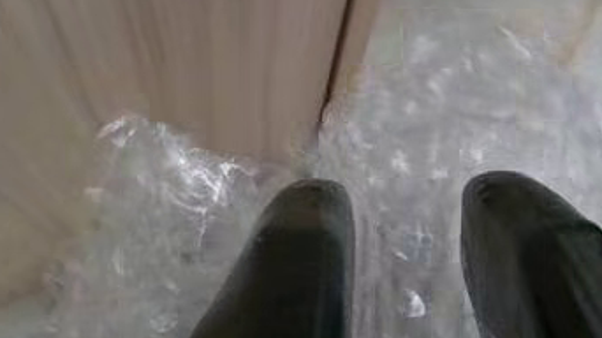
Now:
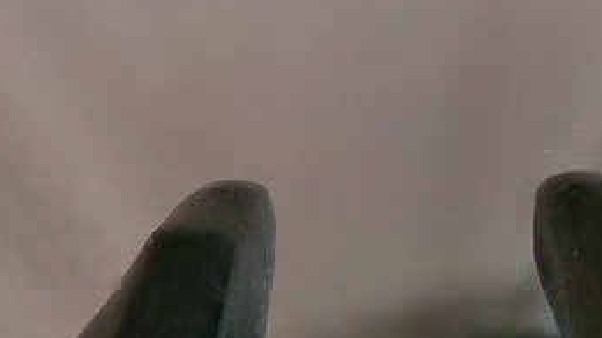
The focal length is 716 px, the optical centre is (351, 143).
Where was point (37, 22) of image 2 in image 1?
out of view
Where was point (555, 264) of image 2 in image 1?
on the gripper
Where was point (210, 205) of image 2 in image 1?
on the gripper
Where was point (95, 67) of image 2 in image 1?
out of view
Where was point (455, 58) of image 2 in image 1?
out of view
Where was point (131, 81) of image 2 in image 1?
out of view
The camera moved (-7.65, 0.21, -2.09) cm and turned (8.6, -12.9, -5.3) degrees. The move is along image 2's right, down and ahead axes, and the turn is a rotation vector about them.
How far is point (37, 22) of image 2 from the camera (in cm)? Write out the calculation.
Match in image 1: out of view, so can't triangulate
Depth: about 24.9 cm
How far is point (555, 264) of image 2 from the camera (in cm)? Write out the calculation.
Match in image 1: it moves with the camera, so can't triangulate
Depth: about 9.4 cm
